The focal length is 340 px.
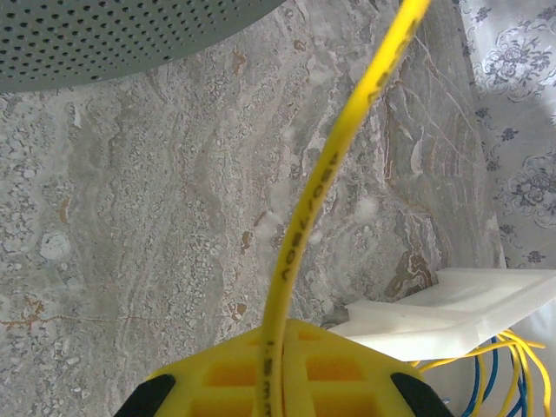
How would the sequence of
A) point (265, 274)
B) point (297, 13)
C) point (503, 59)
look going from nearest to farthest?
point (265, 274)
point (297, 13)
point (503, 59)

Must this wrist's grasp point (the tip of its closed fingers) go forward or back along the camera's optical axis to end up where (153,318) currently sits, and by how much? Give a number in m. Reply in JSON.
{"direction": "forward", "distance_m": 0.053}

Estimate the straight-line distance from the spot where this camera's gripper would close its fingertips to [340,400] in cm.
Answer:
3.6

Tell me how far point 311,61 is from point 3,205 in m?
0.177

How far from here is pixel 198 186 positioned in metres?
0.164

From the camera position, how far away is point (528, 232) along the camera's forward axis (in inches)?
12.28

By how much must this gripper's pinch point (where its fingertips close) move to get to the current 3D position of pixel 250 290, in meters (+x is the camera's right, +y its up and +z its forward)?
(-0.016, -0.006, 0.079)

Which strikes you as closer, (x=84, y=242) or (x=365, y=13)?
(x=84, y=242)

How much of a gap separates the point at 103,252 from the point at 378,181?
0.565 feet

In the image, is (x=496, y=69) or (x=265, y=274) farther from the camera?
(x=496, y=69)

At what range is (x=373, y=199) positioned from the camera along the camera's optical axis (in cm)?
22.8

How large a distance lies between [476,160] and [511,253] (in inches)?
4.02

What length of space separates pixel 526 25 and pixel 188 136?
1.024 feet

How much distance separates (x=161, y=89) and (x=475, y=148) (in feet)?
0.905

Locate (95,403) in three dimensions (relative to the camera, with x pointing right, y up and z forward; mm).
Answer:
(-72, -76, 131)

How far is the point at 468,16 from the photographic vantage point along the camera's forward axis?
32.6 centimetres

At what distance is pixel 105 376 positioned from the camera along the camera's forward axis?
0.134 m

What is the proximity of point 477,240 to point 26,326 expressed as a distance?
311 mm

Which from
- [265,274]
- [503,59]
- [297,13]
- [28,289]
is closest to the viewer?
[28,289]

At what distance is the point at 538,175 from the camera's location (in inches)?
11.77

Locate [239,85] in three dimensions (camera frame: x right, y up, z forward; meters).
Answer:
(-0.022, 0.067, 0.184)

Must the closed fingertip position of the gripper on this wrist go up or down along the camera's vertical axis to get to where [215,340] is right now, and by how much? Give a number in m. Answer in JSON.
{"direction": "down", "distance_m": 0.027}

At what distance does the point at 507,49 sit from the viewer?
0.304 m

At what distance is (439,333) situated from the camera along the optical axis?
0.133 meters

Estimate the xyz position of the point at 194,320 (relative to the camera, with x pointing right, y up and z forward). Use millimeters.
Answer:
(-39, -51, 156)

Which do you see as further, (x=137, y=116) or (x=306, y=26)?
(x=306, y=26)

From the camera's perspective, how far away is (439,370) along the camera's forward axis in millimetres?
224
